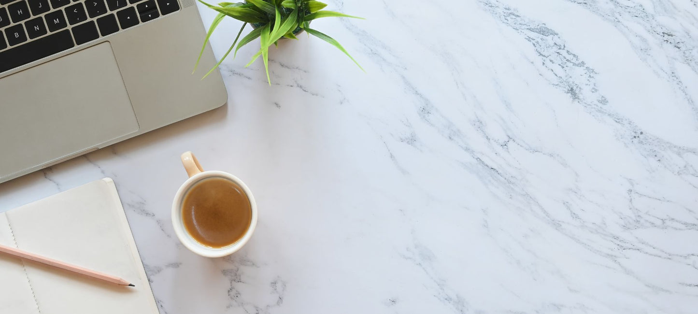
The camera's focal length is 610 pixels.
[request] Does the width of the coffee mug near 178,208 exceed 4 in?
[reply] no
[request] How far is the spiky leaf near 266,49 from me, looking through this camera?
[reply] 18.2 in
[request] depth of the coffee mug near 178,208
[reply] 20.6 in
